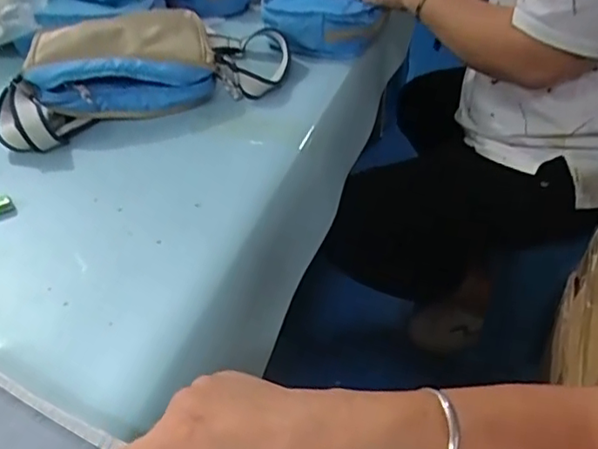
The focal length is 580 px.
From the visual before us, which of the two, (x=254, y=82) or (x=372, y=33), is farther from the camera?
(x=372, y=33)

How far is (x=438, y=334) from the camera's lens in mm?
1164

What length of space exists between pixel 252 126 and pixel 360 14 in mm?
224

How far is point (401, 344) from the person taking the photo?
1183 mm

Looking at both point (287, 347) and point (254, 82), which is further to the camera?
point (287, 347)

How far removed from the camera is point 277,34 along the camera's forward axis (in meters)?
0.765

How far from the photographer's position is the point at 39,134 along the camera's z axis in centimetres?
61.5

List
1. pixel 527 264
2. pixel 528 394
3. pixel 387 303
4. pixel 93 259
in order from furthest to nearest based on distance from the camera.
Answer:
pixel 387 303 > pixel 527 264 > pixel 93 259 > pixel 528 394

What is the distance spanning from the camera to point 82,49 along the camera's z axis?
679mm

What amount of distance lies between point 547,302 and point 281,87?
634mm

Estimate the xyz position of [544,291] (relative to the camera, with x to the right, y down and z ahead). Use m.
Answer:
(0.422, 0.116, 1.009)

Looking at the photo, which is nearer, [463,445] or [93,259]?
[463,445]

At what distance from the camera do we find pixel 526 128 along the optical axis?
821 mm

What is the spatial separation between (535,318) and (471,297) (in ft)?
0.390

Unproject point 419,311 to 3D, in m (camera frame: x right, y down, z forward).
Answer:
(0.228, 0.166, 1.108)

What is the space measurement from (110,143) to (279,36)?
0.890 feet

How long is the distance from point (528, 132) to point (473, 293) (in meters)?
0.350

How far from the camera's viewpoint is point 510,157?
84.5 cm

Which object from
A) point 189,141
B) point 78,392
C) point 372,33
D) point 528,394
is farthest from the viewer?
point 372,33

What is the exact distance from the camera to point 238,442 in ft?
0.886

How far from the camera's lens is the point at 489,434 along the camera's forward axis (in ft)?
1.046

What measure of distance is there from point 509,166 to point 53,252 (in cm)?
62.6

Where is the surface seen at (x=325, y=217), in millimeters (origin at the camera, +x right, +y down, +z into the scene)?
(29, -7, 635)
